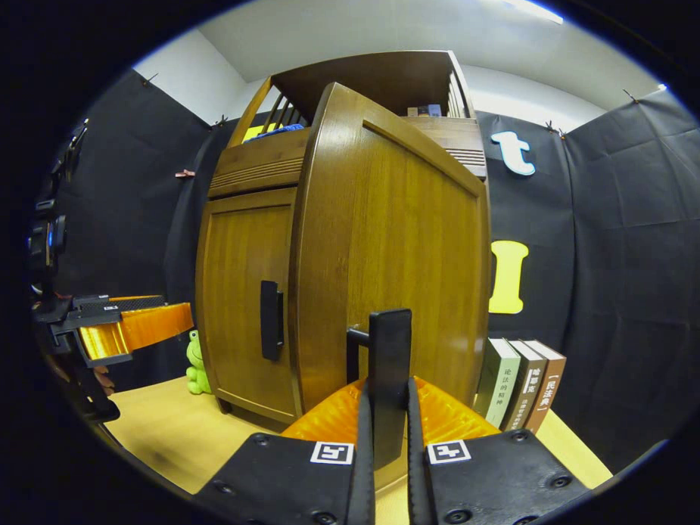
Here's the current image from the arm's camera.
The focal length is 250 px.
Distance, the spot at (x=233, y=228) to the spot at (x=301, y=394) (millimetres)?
approx. 417mm

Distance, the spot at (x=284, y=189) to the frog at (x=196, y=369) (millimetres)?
approx. 630mm

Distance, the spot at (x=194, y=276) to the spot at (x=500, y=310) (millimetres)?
approx. 1363mm

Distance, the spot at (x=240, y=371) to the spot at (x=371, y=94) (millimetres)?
approx. 1007mm

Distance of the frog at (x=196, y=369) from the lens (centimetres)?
approx. 55.5cm

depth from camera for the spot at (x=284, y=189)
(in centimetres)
approx. 41.6cm

